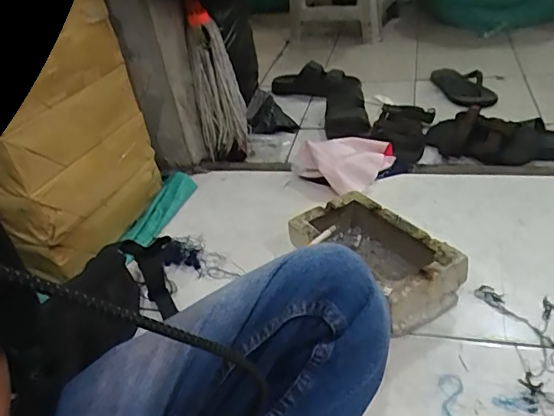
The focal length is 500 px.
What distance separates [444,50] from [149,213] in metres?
1.044

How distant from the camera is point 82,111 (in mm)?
743

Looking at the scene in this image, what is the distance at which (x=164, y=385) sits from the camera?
1.188 feet

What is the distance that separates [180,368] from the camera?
14.45 inches

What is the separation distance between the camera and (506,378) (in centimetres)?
54.9

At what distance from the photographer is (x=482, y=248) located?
0.740 m

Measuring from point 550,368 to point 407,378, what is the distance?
0.158 meters

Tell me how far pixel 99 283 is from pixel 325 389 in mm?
464

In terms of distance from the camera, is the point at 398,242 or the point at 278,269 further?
the point at 398,242

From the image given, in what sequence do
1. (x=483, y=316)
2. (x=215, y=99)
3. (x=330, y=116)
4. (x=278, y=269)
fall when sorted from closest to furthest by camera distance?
(x=278, y=269) < (x=483, y=316) < (x=215, y=99) < (x=330, y=116)

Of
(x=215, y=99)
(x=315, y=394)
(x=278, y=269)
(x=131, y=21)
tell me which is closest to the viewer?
(x=315, y=394)

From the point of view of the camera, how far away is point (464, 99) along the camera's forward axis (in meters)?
1.319

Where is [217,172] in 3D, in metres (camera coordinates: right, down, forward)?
(-0.118, -0.070, 0.988)

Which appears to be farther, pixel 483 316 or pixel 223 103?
pixel 223 103

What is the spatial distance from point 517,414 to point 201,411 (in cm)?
35.5

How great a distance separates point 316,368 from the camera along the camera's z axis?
1.159 ft

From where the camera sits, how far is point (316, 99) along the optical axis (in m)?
1.355

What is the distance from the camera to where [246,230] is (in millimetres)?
834

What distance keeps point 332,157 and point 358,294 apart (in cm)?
56.0

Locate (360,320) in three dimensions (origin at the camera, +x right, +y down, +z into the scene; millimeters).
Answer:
(60, 81, 358)

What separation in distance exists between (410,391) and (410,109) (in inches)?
33.09

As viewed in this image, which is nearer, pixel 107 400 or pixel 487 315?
pixel 107 400

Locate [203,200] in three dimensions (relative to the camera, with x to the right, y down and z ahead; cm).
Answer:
(-13.5, -1.4, 92.2)
